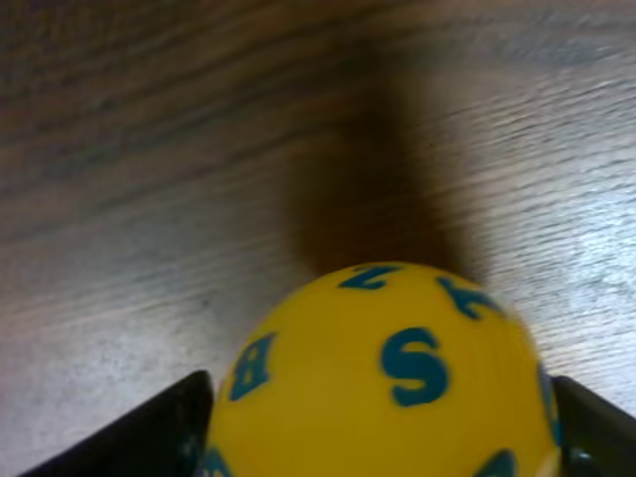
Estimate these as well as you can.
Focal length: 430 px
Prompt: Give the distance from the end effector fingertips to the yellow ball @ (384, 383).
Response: 29 mm

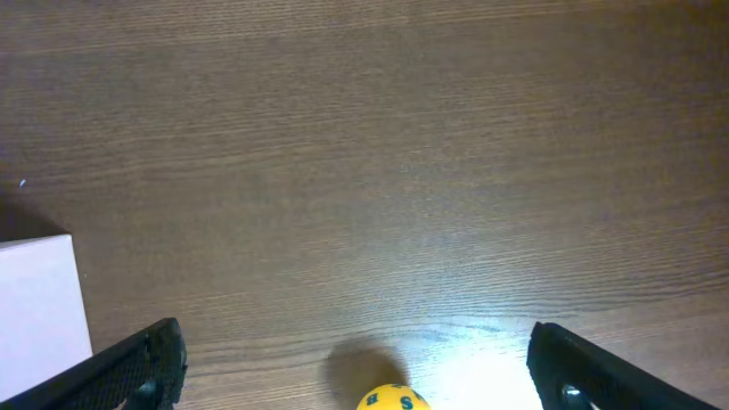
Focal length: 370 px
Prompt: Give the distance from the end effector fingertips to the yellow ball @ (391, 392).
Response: 227 mm

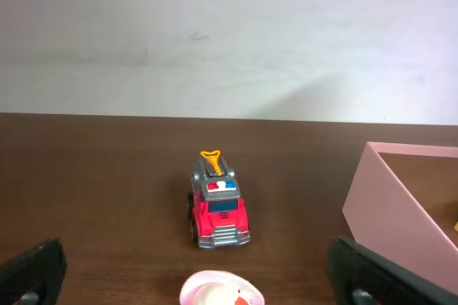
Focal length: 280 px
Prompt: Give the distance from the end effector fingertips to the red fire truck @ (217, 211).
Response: 205 mm

